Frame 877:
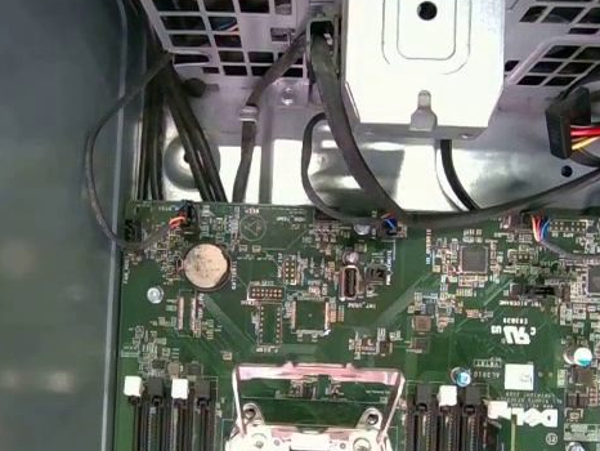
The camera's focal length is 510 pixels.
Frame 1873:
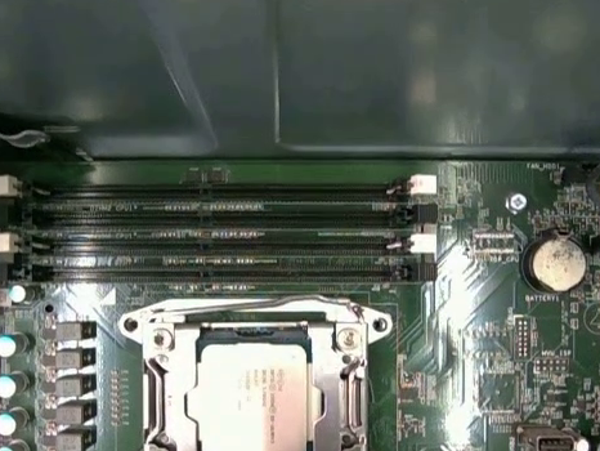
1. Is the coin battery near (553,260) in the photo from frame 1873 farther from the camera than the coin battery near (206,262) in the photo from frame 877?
no
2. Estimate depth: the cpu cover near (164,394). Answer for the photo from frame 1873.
18.9cm
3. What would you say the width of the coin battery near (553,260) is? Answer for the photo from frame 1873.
2.3cm
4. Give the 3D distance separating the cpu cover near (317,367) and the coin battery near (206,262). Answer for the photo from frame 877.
7.0cm
